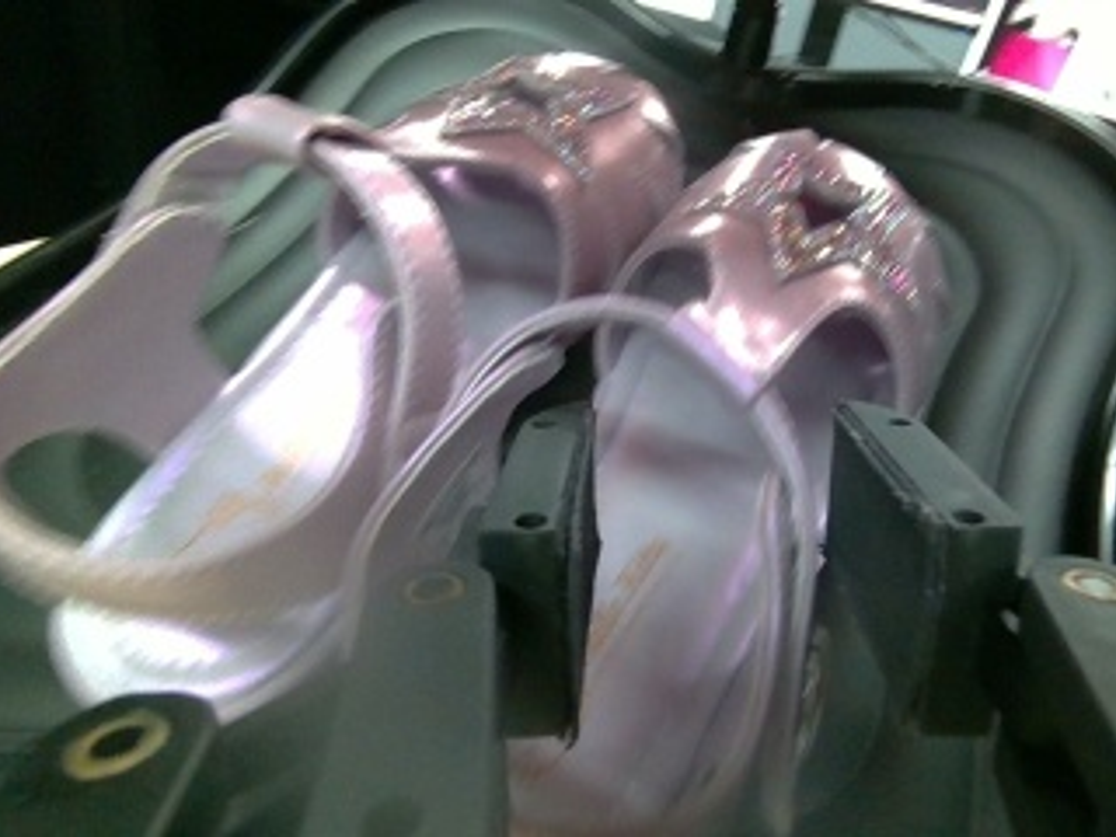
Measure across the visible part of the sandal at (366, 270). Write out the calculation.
True span ≈ 16.1 cm
Endpoints: (49, 623), (563, 53)
Span in the image = √((563 - 49)² + (623 - 53)²) = 768 px
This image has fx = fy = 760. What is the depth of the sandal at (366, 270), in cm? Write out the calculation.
Depth = focal length · true span / span in the image = 760 · 16.1 / 768 = 15.9 cm
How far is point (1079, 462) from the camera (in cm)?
17.6
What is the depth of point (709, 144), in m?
0.235
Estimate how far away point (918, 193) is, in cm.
22.5
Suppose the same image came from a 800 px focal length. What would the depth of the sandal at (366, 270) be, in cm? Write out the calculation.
Depth = focal length · true span / span in the image = 800 · 16.1 / 768 = 16.8 cm
